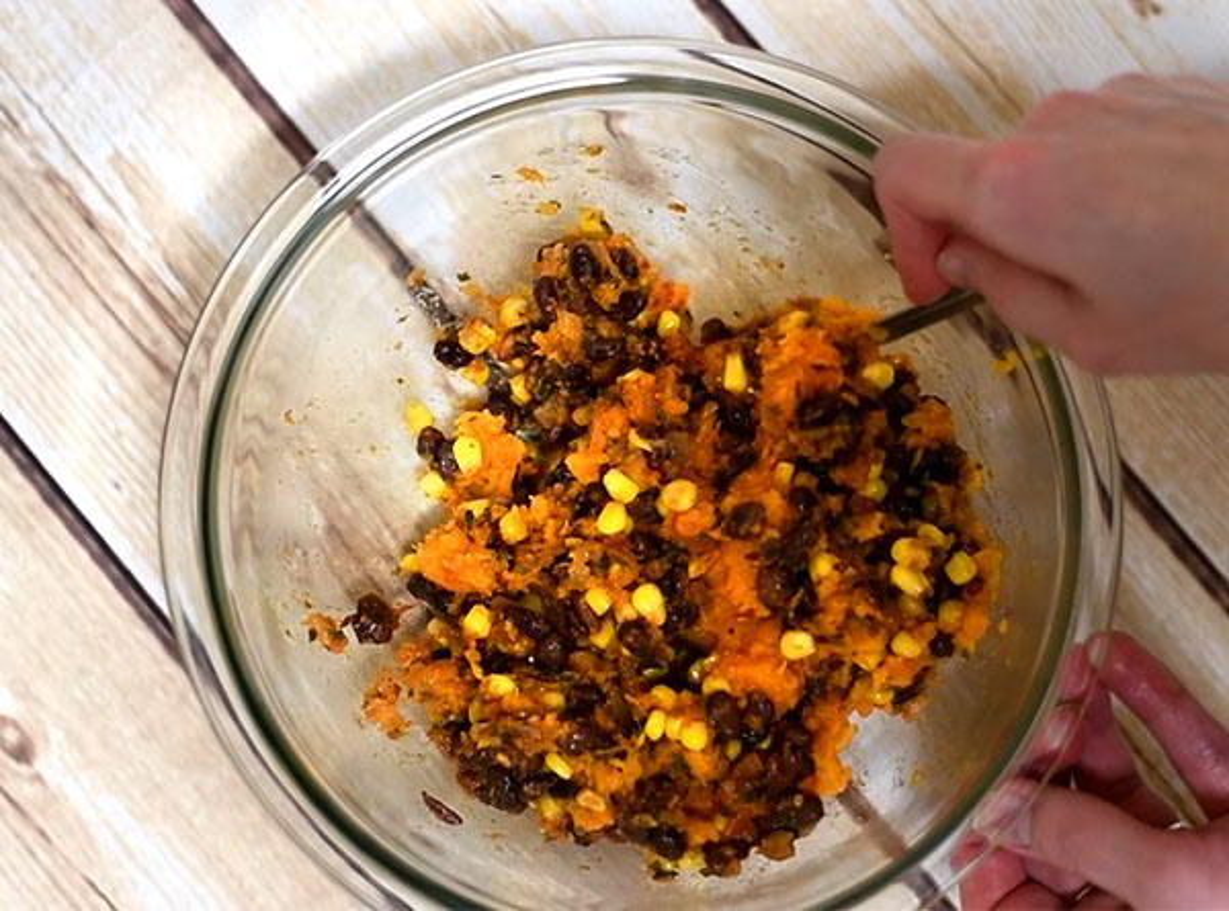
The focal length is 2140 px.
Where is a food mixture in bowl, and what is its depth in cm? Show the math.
Position in the image: (672, 561)
Endpoints: (463, 783), (875, 316)
Apparent size = sqrt((875 - 463)^2 + (783 - 316)^2) = 623 px
Real size ≈ 16.0 cm
Distance = focal length * real size / apparent size = 2140 * 16.0 / 623 = 55.0 cm
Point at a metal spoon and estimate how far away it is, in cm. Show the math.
Position in the image: (926, 314)
Endpoints: (879, 334), (980, 295)
Apparent size = sqrt((980 - 879)^2 + (334 - 295)^2) = 108 px
Real size ≈ 2.7 cm
Distance = focal length * real size / apparent size = 2140 * 2.7 / 108 = 53.5 cm
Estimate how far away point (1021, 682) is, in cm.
55.5
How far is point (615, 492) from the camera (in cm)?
54.4
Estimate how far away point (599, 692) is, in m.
0.555
